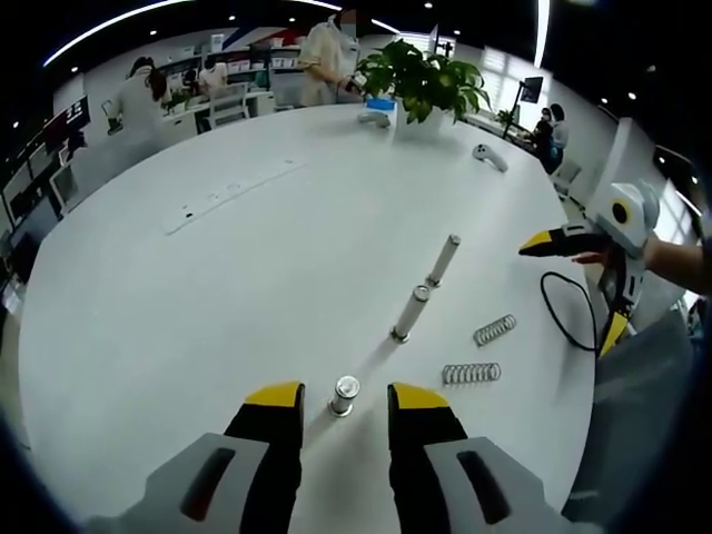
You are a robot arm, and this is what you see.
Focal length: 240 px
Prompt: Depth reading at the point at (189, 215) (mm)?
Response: 280 millimeters

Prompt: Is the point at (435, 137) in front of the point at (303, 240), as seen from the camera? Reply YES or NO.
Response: NO

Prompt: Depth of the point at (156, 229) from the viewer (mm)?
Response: 257 millimeters

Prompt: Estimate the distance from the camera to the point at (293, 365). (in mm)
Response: 164 millimeters

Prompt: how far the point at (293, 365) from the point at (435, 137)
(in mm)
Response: 754 millimeters

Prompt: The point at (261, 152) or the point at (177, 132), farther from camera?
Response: The point at (177, 132)

